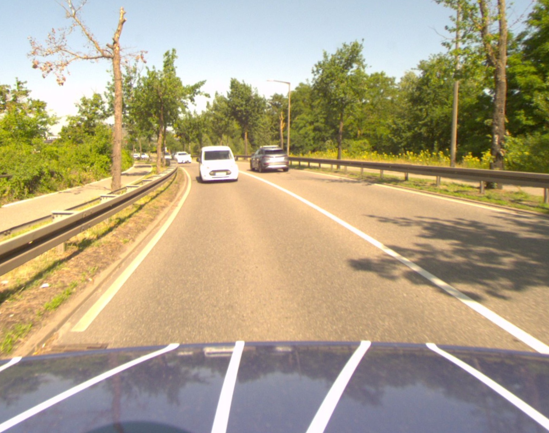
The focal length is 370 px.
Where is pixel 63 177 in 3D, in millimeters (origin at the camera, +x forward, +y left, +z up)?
(13622, 8160, 1467)

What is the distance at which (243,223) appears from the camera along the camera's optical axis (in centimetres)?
856

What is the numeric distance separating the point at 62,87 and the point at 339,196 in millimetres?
8811

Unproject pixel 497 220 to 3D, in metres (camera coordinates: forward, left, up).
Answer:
(8.29, -4.58, 0.00)

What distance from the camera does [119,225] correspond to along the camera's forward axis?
7574mm

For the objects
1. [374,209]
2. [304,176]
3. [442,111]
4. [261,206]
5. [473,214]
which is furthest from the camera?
[442,111]

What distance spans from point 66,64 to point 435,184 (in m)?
13.4

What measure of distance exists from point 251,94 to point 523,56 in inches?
1029

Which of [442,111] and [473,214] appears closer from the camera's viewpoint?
[473,214]

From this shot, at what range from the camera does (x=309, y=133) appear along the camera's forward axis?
51.0 meters

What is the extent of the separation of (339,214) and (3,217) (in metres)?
8.08

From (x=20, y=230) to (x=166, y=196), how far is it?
18.3 feet

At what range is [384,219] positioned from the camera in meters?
8.62

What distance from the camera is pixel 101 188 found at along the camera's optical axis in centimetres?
1532

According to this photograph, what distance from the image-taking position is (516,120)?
2275 centimetres

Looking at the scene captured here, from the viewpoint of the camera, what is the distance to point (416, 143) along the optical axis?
114ft

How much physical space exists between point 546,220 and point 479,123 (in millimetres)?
22659

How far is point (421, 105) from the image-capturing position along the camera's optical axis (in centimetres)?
3480

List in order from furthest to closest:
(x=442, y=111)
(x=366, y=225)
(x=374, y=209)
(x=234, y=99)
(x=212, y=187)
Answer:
(x=234, y=99)
(x=442, y=111)
(x=212, y=187)
(x=374, y=209)
(x=366, y=225)

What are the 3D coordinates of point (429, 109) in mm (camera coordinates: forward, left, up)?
(33523, -13750, 9653)

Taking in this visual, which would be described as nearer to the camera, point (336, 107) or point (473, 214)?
point (473, 214)

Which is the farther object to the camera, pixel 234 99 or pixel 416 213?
pixel 234 99

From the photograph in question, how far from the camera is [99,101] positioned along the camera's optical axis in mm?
28742
